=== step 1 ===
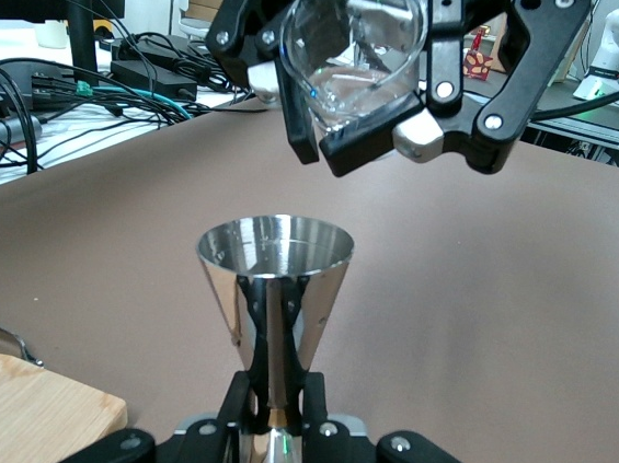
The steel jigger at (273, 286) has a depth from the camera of ten centimetres.
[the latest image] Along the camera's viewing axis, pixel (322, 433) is eleven centimetres out.
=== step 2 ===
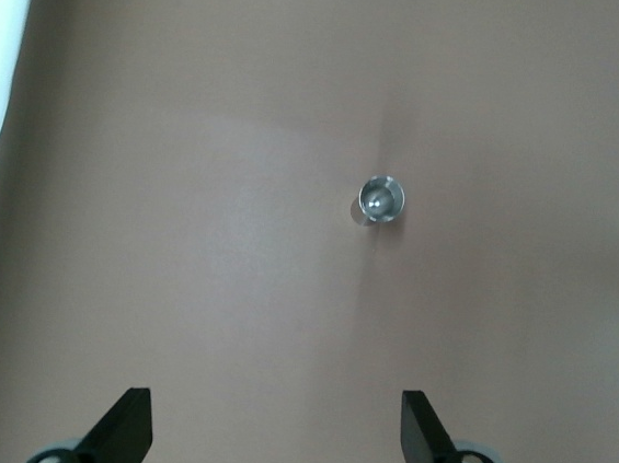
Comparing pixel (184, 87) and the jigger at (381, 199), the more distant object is pixel (184, 87).
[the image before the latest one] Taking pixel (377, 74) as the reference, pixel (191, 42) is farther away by ninety-one centimetres.
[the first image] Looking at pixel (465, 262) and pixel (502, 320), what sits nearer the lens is pixel (502, 320).
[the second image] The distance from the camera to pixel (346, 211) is fifty-five centimetres.
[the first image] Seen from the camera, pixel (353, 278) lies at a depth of forty-one centimetres.
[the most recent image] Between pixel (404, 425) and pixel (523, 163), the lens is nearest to pixel (404, 425).
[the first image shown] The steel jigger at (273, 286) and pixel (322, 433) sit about four centimetres from each other.
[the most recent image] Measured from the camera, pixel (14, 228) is fifty-four centimetres away.
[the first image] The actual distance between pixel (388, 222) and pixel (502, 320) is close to eighteen centimetres.
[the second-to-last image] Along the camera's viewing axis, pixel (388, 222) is fifty-three centimetres out.
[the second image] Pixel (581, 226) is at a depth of fifty-six centimetres.
